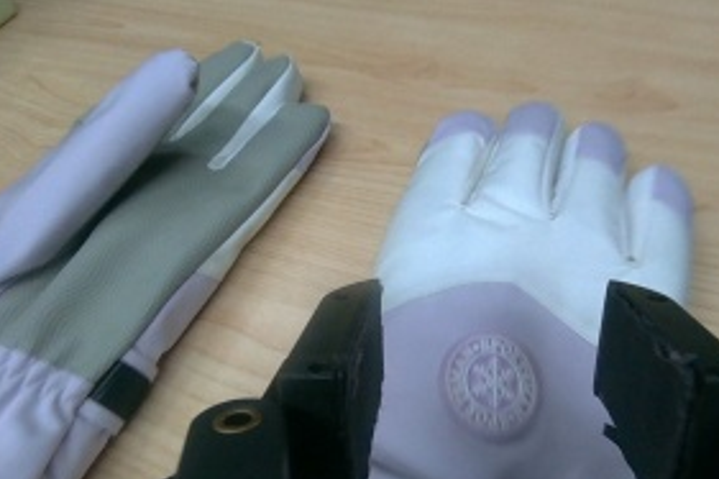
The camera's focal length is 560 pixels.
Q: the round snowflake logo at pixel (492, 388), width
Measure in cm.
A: 2.7 cm
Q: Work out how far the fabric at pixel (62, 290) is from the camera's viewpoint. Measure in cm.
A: 19.3 cm
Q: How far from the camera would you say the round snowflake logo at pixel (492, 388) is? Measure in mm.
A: 167 mm
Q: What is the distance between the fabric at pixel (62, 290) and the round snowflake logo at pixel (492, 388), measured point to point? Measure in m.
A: 0.153 m
